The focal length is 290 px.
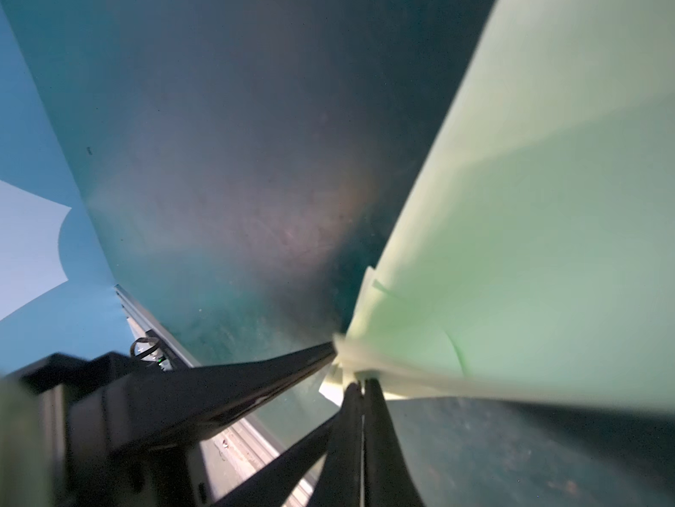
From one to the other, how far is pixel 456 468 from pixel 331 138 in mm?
125

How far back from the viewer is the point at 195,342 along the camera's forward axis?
32.6cm

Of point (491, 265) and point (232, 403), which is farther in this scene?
point (232, 403)

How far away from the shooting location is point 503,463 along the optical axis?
0.097 m

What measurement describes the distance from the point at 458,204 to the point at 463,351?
4.5 centimetres

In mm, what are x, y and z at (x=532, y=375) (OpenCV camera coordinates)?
(55, 31, 78)

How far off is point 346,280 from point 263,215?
0.055 meters

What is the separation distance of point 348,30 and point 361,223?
5.5cm

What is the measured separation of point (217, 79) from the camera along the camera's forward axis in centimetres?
12.7

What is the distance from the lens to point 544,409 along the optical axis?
0.261 ft

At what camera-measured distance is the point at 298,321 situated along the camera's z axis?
6.16 inches

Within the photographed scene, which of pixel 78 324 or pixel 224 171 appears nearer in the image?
pixel 224 171

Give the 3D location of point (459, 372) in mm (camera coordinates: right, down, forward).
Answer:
(41, 37, 95)

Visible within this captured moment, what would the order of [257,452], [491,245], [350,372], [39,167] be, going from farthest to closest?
[39,167] → [257,452] → [350,372] → [491,245]

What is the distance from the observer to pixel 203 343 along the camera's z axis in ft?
1.007

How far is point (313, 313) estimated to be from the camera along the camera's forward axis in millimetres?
143

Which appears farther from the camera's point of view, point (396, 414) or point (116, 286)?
point (116, 286)

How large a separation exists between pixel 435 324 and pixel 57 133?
2.148ft

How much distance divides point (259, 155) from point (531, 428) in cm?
13.5

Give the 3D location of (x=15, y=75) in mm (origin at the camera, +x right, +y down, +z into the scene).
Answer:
(-494, -257, 459)

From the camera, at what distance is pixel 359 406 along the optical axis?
8.4cm

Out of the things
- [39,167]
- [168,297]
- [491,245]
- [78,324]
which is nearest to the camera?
[491,245]

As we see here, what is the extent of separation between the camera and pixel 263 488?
0.297 ft
